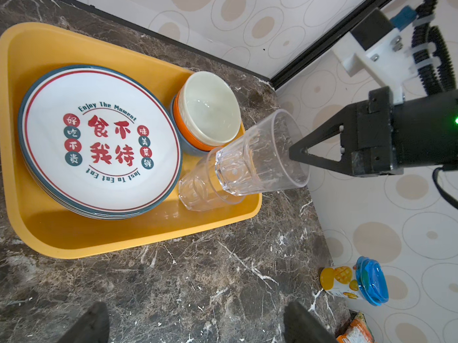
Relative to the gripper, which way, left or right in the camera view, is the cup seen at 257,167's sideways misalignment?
Right

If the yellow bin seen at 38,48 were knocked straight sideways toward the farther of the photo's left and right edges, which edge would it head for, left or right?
Right

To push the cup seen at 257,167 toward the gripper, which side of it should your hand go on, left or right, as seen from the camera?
Right

